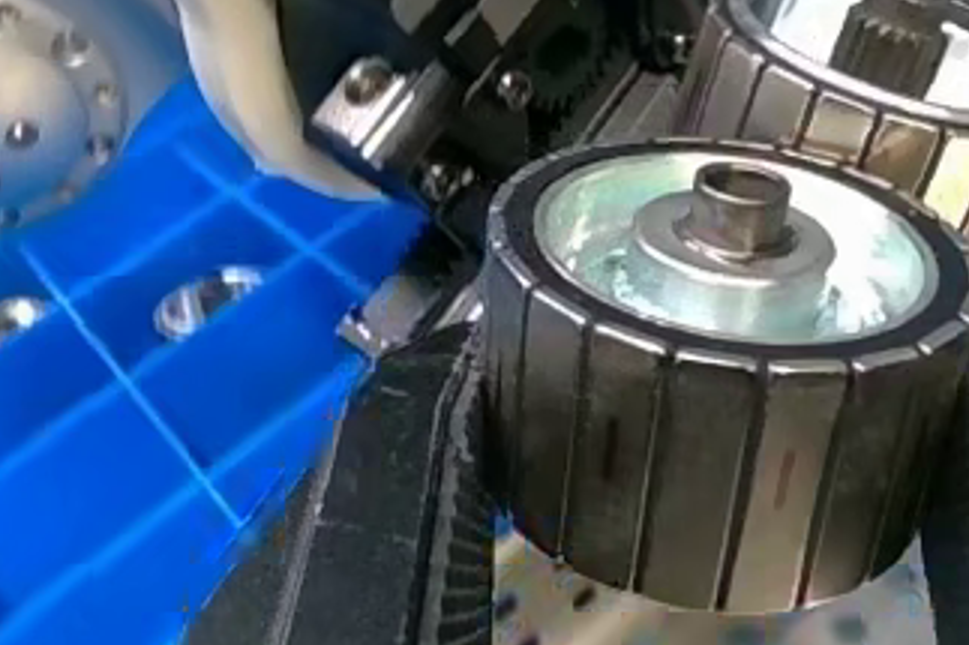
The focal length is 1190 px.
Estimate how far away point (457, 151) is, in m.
0.150
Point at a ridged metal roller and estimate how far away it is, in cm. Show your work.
Location: (730, 325)
Opposite edges: (487, 353), (953, 400)
Apparent size = sqrt((953 - 487)**2 + (400 - 353)**2) = 468 px
Actual size ~ 3.2 cm
Distance = focal length * actual size / apparent size = 1190 * 3.2 / 468 = 8.1 cm
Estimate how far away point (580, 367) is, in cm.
7.8
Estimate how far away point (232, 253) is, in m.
0.340
